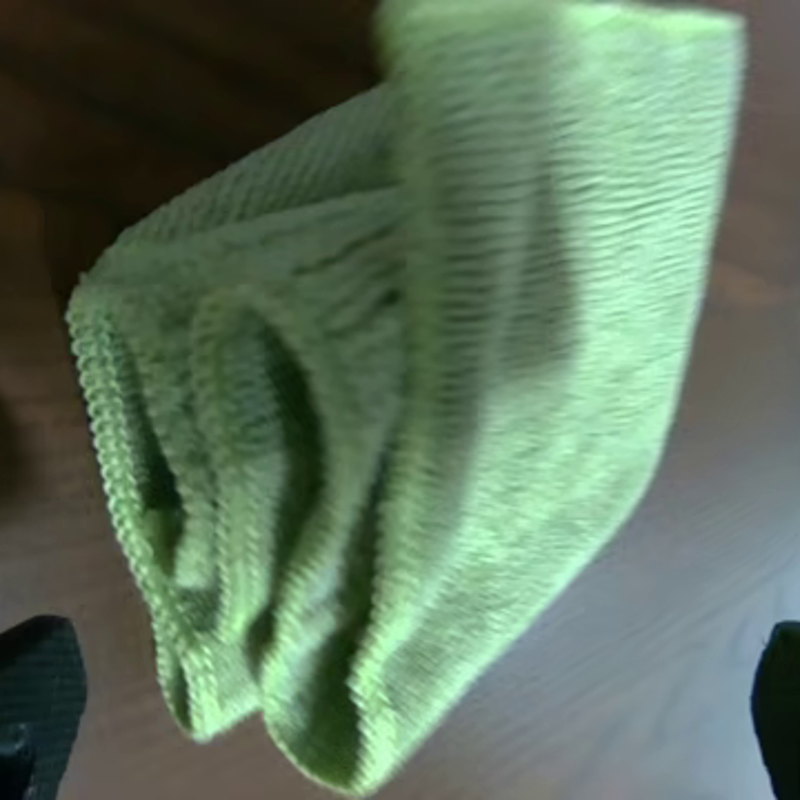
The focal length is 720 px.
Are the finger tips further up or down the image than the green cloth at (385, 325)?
In the image, the finger tips appear further down.
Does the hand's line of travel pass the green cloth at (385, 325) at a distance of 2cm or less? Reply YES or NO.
NO
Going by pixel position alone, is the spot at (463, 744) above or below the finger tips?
The spot at (463, 744) appears below the finger tips in the 2D image.
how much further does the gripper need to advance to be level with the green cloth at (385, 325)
It's 13mm.
